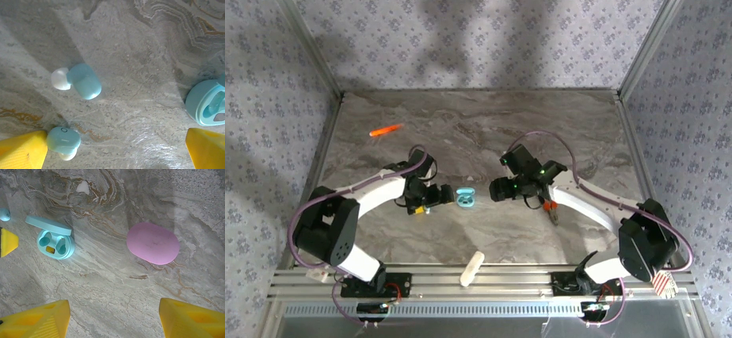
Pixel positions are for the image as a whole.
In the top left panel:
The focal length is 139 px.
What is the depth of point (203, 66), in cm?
11.4
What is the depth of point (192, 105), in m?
0.111
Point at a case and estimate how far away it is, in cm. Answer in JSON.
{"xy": [207, 102], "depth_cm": 10.4}
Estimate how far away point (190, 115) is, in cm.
12.0
